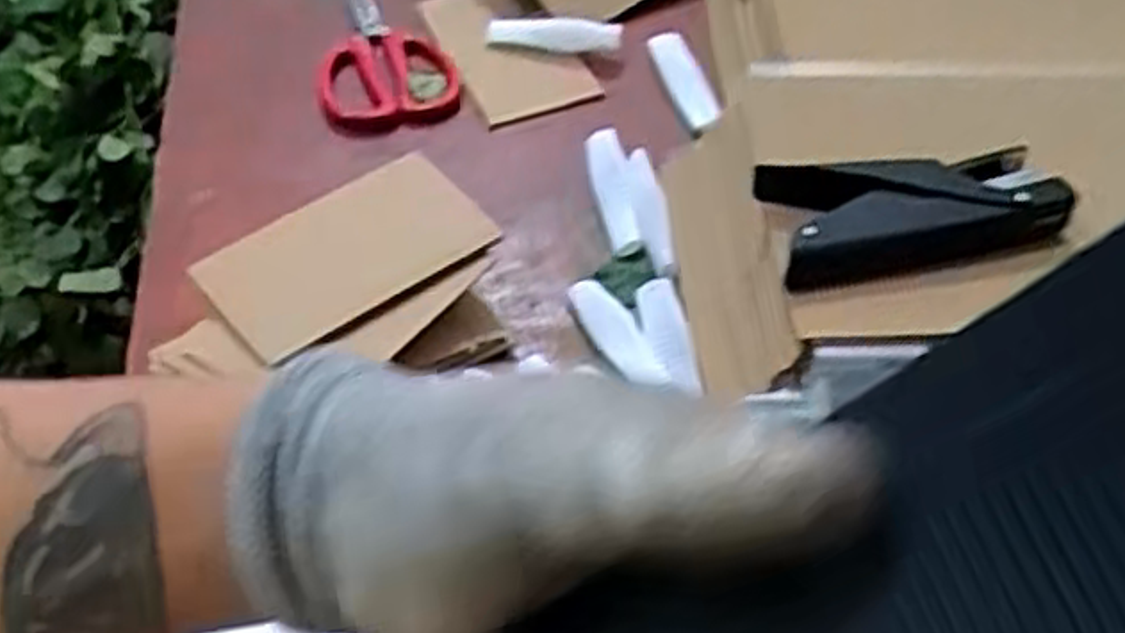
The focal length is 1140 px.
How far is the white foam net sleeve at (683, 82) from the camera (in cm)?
72.7
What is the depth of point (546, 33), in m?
0.741
